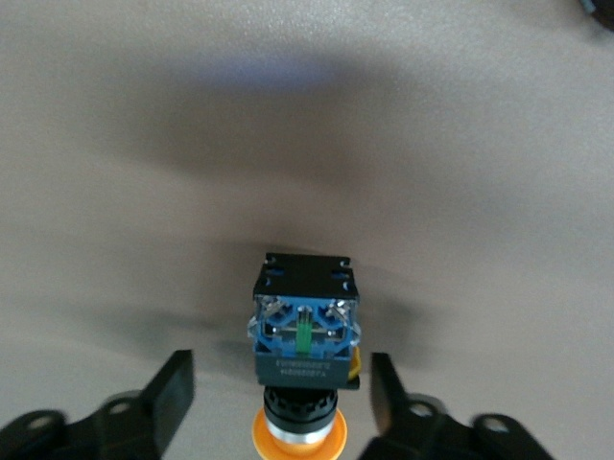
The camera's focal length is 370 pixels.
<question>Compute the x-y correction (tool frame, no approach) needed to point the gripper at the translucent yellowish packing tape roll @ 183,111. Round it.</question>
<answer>The camera can't see the translucent yellowish packing tape roll from here.</answer>
<question>Figure out the distance from the fingertips to the yellow button. Round it.</question>
<answer>The yellow button sits 5 cm from the gripper's fingertips.</answer>
